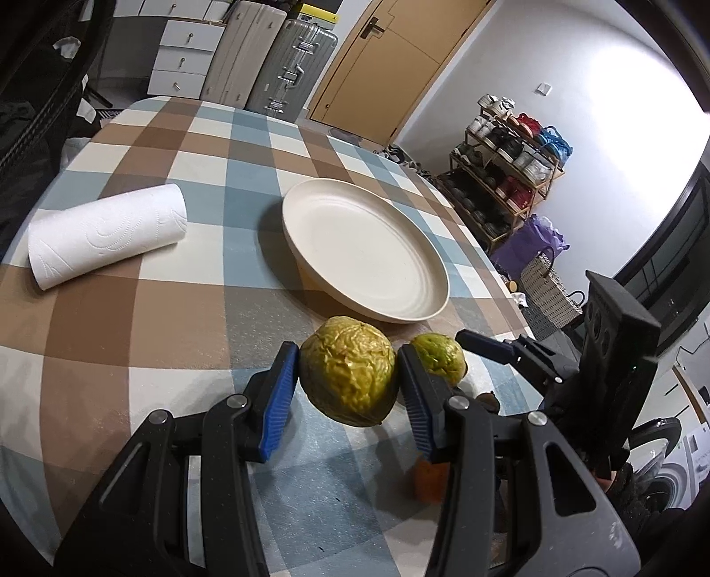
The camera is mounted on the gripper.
If I'm looking through this camera, how far away is the surface at (351, 101)? I need it in centimetres. Number only.
Answer: 258.7
How far is the surface at (372, 114) beyond the surface at (211, 131) as seen from the camera? I need it in centimetres. Number only.
Answer: 242.3
What depth would a depth sensor at the camera report for the surface at (251, 178)? I need it in centimetres. Number only.
Answer: 32.5
Find the depth of the surface at (312, 381). I need it in centimetres. Number only.
Answer: 10.4
Is distance camera to the surface at (295, 233) smaller than 10 centimetres?
Answer: No
depth of the surface at (323, 429)
I need it in centimetres. Number only.
Answer: 17.3
